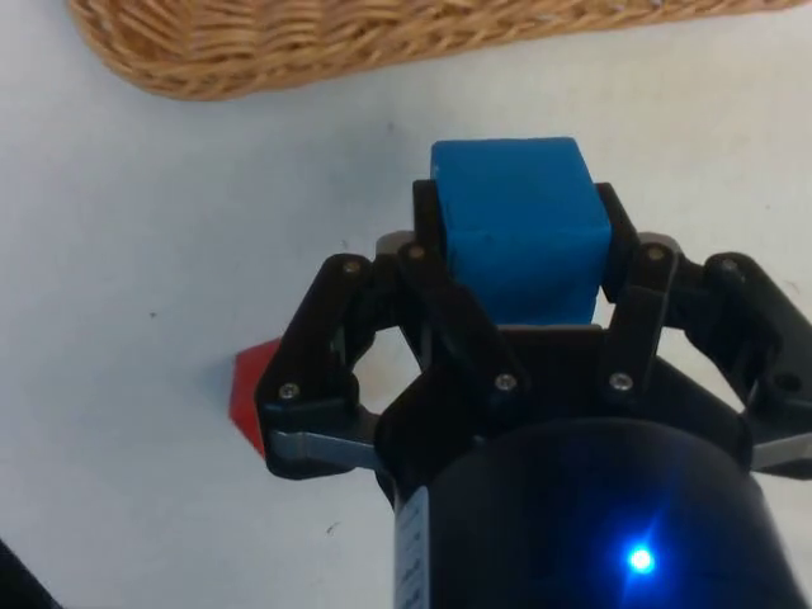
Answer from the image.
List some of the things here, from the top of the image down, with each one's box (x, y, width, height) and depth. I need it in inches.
1. wicker basket: [69, 0, 735, 99]; 10.9 in
2. red block: [230, 339, 49, 118]; 16.9 in

